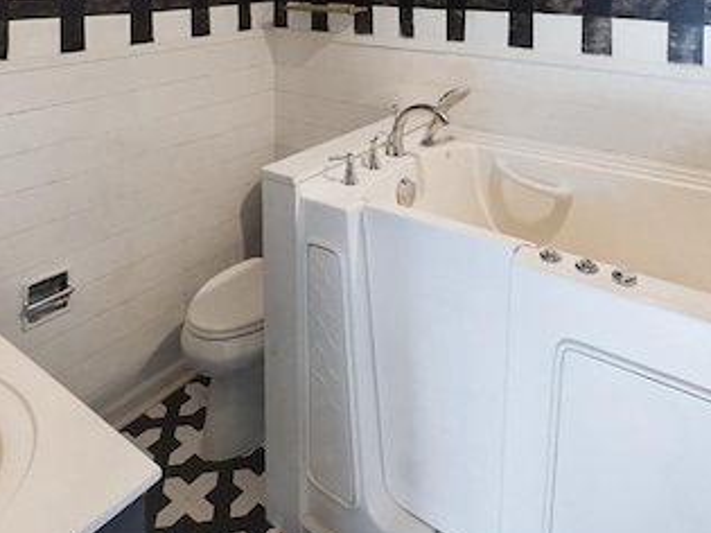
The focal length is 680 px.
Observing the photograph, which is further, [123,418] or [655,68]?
[123,418]

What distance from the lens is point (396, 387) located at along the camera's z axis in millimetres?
1843

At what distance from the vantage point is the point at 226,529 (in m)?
2.19

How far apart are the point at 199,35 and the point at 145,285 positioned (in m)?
1.00

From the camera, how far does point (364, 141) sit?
226 centimetres

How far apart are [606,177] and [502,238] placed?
77 centimetres

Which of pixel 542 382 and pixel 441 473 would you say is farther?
pixel 441 473

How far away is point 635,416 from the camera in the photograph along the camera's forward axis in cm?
141

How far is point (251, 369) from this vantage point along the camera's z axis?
7.96ft

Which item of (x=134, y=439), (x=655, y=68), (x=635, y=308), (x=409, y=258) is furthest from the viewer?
(x=134, y=439)

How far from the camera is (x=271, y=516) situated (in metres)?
2.20

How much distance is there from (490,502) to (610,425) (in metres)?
0.42

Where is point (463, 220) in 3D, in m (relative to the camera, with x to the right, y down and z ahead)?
(0.38, -0.17, 2.38)

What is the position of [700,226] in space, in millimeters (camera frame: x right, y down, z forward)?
(1036, -128, 2026)

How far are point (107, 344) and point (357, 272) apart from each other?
3.86ft

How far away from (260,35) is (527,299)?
6.20 feet

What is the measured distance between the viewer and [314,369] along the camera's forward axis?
1.95 meters

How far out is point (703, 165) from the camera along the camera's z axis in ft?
6.73

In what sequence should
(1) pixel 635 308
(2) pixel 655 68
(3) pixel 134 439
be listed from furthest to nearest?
(3) pixel 134 439 → (2) pixel 655 68 → (1) pixel 635 308

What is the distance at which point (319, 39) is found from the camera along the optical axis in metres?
2.78

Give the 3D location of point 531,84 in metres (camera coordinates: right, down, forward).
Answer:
(0.62, -0.65, 2.32)

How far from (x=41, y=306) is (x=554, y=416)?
1.63m
